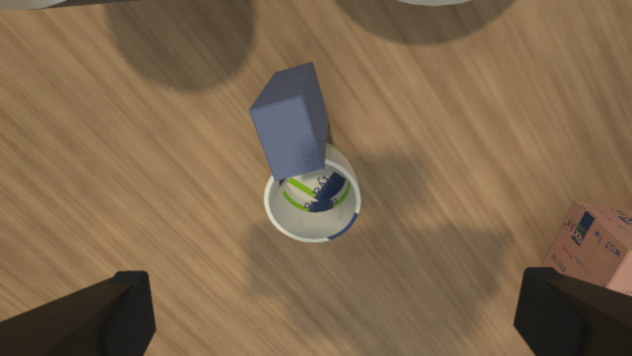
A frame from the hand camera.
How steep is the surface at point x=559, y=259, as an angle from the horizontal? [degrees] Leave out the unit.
90
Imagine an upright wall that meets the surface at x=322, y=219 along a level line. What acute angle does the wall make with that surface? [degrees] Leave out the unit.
8
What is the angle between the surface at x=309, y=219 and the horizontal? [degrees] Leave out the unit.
82
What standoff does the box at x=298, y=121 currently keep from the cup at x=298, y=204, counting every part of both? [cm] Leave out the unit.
0.6
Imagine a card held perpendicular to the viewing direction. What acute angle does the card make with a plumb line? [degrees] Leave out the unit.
64
